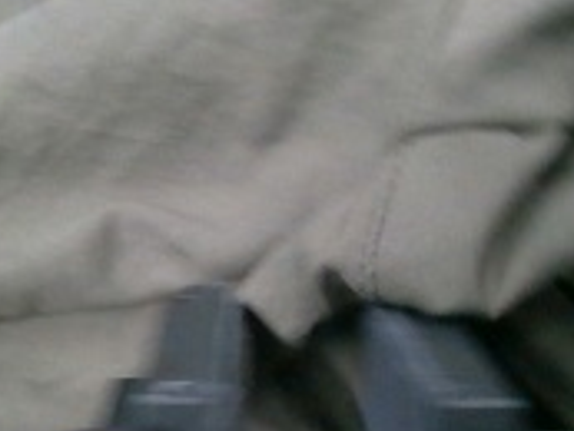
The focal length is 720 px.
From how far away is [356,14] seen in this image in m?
0.100

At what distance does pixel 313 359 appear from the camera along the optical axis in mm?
110

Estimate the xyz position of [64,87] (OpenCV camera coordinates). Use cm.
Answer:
(-3.4, -1.9, 10.9)

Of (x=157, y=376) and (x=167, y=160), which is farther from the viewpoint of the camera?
(x=167, y=160)

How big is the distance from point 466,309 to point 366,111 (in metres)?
0.030

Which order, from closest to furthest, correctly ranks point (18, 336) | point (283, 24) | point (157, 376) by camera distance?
point (157, 376), point (283, 24), point (18, 336)

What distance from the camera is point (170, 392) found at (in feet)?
0.247

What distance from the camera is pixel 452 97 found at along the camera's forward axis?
0.315 feet

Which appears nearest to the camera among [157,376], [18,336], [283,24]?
[157,376]

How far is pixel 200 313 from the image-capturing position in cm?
9.4

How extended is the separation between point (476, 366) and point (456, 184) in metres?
0.024

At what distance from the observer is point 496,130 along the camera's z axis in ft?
0.314

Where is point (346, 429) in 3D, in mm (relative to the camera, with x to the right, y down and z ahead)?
(9, 32, 105)

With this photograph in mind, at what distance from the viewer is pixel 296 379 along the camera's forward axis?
0.112m

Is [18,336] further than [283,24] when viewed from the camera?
Yes

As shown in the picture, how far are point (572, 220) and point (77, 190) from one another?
75 millimetres

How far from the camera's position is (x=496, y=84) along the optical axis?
9.6 cm

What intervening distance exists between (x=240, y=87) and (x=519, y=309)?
0.051m

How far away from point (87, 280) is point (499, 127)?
0.223 ft

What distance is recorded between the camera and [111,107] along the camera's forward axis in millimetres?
110

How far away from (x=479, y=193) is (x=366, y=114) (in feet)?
0.061

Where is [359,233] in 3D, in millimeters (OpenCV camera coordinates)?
(9, 3, 94)

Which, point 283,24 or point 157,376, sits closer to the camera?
point 157,376
